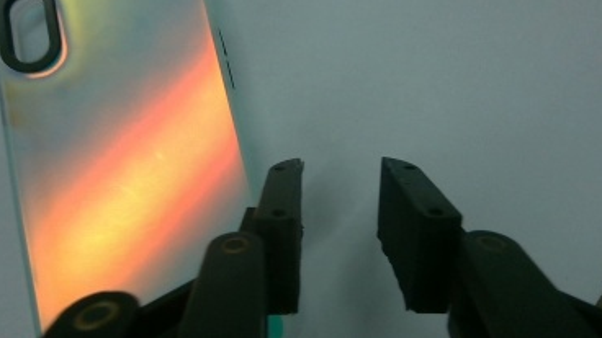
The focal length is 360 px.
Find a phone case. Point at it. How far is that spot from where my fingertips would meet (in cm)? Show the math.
Where the fingertips would meet: pixel (344, 183), depth ≈ 11.2 cm
Phone case: pixel (130, 178), depth ≈ 11.9 cm
Ahead = object depth - fingertip depth = 11.9 - 11.2 = 0.7 cm
Right of the fingertips ≈ -7.2 cm
Down from the fingertips ≈ -0.1 cm
Straight-line distance = √(ahead² + right² + down²) = √(0.7² + (-7.2)² + (-0.1)²) = 7.2 cm
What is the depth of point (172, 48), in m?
0.127
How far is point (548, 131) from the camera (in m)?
0.139
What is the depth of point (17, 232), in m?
0.116
